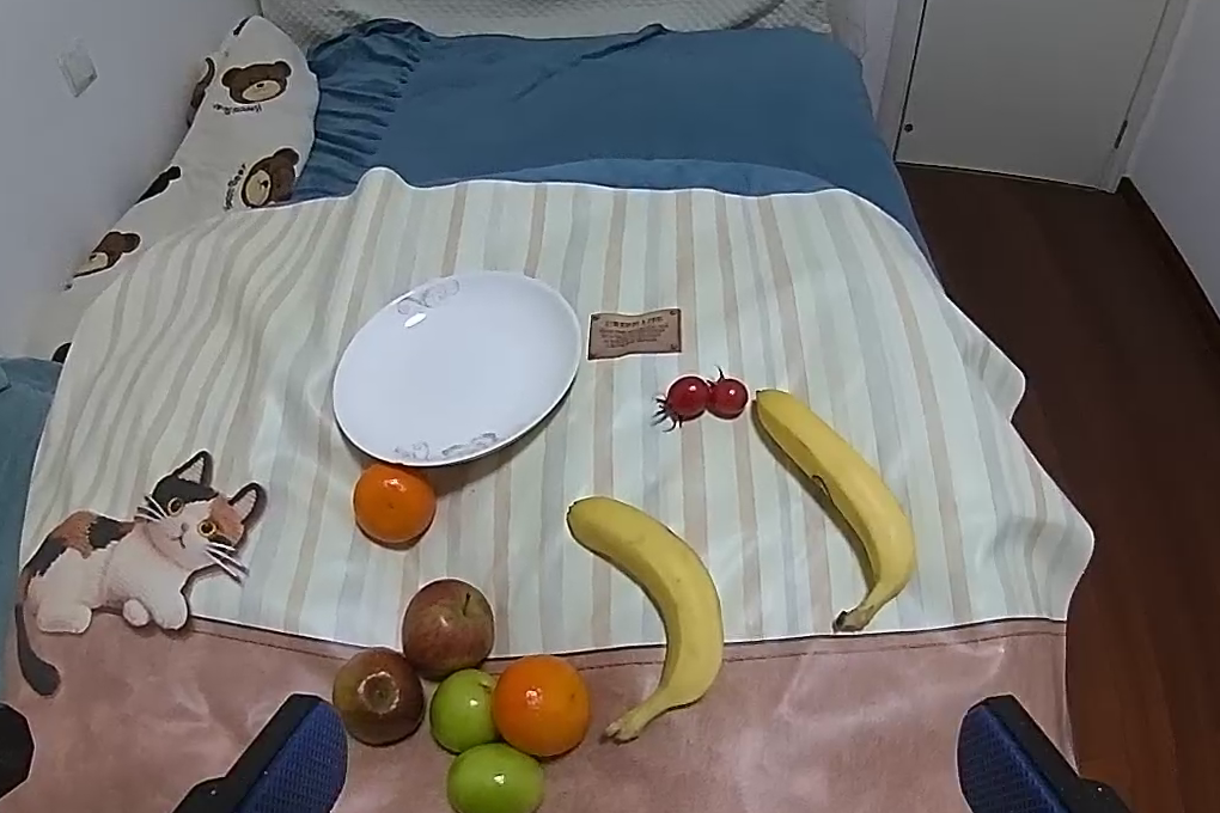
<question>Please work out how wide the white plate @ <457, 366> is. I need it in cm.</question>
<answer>Roughly 20.9 centimetres.</answer>
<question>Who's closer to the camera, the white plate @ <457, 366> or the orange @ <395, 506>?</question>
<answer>The orange is in front.</answer>
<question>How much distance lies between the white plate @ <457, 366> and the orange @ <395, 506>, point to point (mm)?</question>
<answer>They're about 144 millimetres apart.</answer>
